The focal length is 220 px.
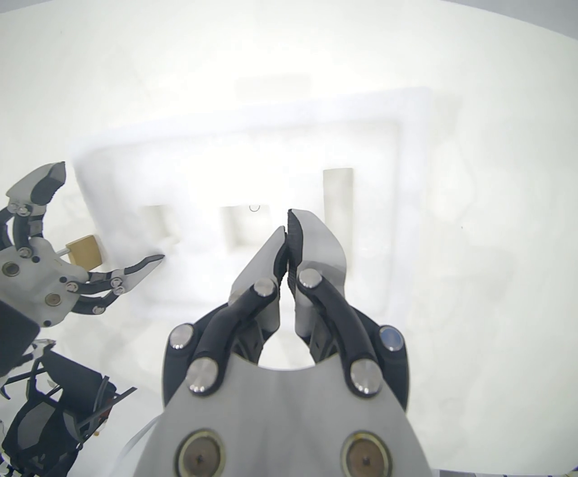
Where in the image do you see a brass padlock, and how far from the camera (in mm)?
[86,250], 267 mm

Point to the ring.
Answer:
(254, 208)

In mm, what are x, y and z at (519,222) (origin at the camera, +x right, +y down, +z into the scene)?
(204, -7, 179)

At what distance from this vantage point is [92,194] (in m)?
0.21

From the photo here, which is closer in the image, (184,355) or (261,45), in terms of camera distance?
(184,355)

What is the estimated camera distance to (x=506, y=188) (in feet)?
0.56

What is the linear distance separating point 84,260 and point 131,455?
1.271 ft

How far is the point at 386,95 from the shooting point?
165 millimetres

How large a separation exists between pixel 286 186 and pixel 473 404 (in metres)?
0.37

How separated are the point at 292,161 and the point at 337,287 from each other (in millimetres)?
111

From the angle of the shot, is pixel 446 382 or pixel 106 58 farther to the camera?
pixel 446 382

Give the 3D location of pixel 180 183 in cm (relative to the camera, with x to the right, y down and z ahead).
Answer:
(-9.9, -4.3, 19.6)

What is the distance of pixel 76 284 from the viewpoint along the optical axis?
173mm

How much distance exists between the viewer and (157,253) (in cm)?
22.7

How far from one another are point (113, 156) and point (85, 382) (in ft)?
4.80

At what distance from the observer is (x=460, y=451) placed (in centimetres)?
30.1

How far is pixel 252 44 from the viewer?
169 mm

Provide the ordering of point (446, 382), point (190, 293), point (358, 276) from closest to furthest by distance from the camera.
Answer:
point (358, 276)
point (190, 293)
point (446, 382)

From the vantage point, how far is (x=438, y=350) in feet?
0.79
